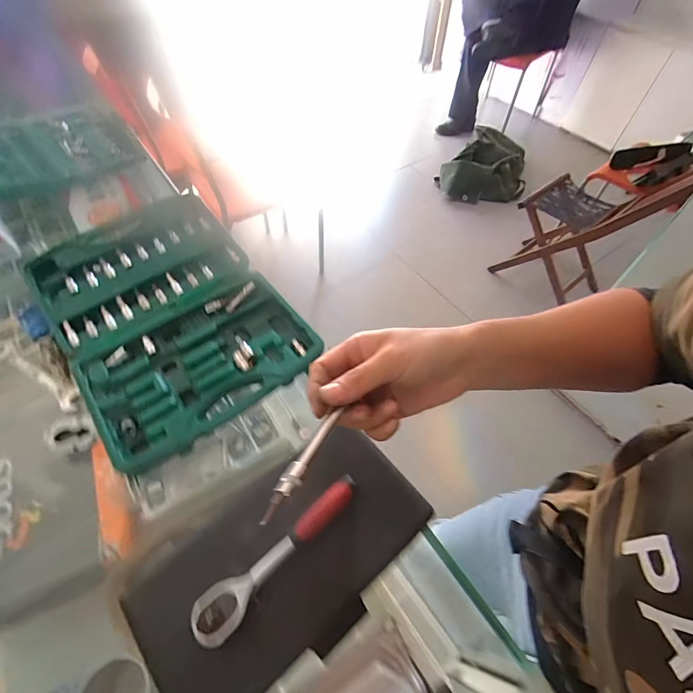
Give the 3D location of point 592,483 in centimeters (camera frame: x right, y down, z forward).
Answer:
(25.8, 14.4, 39.2)

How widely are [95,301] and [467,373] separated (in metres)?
0.44

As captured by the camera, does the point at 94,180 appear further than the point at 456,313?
No

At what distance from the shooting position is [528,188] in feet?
7.19

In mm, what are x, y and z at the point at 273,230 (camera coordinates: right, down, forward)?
(-357, -568, 1826)

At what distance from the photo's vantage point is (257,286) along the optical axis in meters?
0.48

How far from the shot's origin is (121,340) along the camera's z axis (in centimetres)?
42.8

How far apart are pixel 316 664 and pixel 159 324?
0.37m

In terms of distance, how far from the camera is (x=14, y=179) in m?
0.59

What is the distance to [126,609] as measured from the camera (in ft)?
0.91

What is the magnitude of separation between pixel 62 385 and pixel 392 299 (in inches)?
72.49

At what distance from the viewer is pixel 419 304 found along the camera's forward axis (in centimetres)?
213.2

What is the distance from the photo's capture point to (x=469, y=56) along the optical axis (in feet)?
7.51

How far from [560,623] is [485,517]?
0.760ft

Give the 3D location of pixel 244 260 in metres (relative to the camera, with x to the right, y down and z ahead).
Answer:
(-0.137, -0.115, 0.501)

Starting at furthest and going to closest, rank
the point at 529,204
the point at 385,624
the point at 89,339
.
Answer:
the point at 529,204
the point at 89,339
the point at 385,624

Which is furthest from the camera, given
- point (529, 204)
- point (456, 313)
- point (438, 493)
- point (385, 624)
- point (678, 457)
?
point (456, 313)

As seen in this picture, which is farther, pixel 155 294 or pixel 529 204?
pixel 529 204

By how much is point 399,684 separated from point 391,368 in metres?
0.23

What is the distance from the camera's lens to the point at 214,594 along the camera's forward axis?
10.63 inches

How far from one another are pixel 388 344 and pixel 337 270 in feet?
6.09

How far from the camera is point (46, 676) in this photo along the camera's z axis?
49.5 centimetres

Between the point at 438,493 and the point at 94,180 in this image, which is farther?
the point at 438,493
